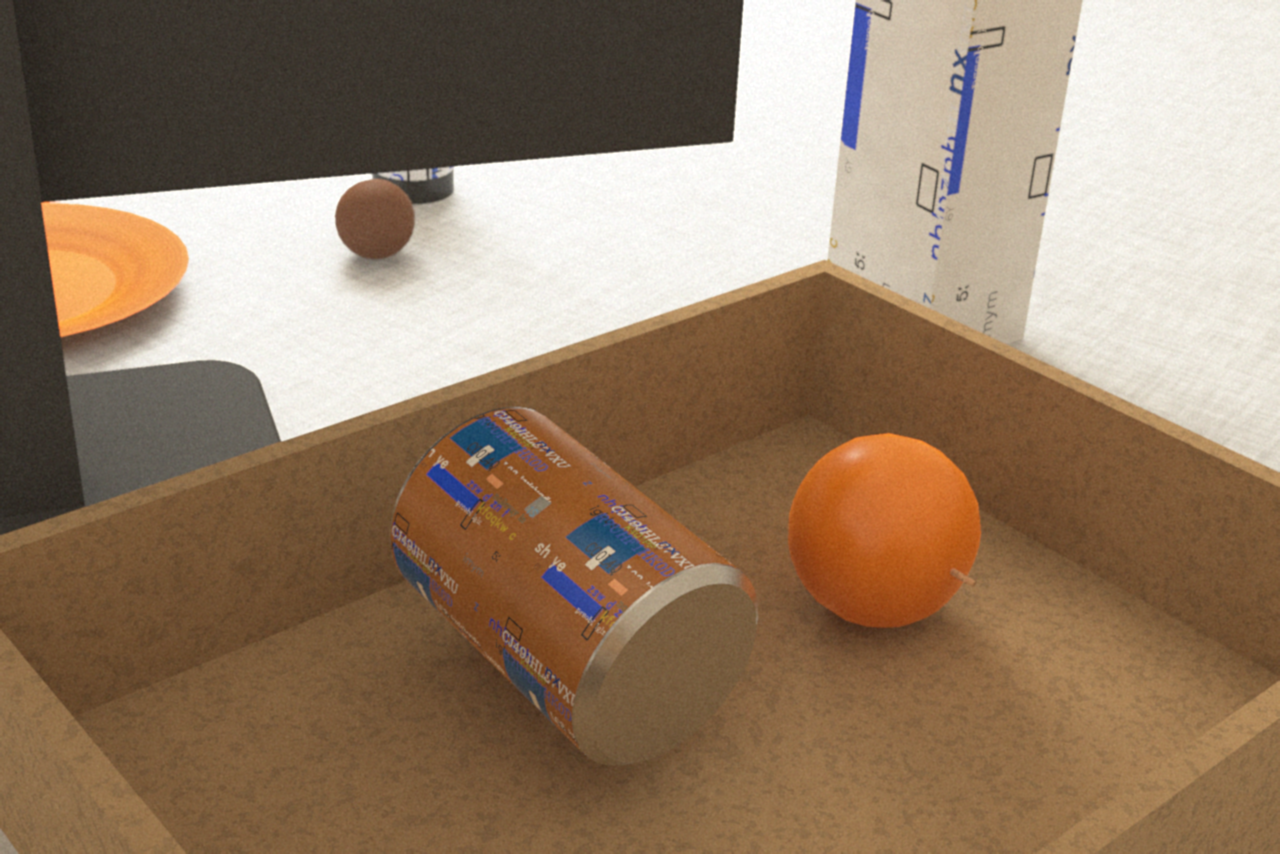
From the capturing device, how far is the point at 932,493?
585 millimetres

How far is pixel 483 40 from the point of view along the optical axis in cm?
65.0

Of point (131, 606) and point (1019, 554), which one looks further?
point (1019, 554)

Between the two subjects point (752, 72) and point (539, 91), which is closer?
point (539, 91)

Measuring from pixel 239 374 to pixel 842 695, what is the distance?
0.328 meters

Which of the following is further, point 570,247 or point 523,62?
point 570,247

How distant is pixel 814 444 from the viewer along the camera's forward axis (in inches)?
29.09

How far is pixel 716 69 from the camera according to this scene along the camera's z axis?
69.1cm

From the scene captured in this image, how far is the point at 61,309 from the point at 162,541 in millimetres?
311

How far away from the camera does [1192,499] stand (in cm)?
61.3

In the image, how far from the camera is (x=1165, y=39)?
133.3 centimetres

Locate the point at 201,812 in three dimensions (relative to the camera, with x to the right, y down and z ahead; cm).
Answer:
(-13.8, 12.1, 52.2)

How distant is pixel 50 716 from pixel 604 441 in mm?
280

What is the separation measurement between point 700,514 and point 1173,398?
262 millimetres

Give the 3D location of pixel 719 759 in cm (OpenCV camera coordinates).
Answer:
(2.6, 11.1, 55.4)

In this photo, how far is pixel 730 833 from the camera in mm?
524

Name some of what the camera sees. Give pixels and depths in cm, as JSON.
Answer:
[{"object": "ball", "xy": [374, 219], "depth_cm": 87.0}]

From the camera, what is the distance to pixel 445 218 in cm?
95.1
